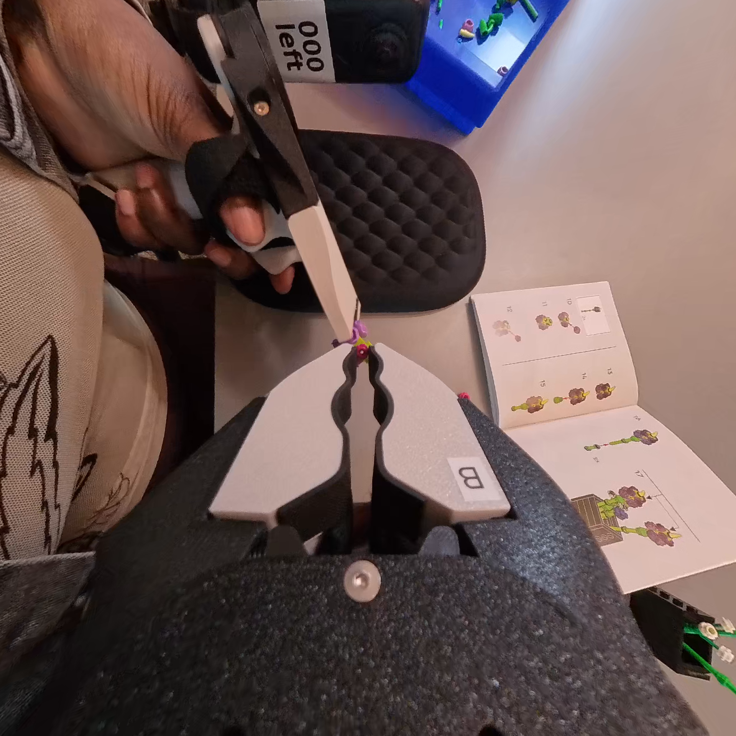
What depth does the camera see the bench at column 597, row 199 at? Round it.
26 cm
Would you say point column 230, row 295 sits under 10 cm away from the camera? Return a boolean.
False
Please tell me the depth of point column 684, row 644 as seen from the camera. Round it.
20 cm
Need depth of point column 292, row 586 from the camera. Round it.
5 cm
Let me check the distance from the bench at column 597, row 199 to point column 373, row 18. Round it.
22 cm
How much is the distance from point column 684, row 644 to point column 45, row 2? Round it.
45 cm
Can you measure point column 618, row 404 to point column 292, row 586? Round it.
27 cm
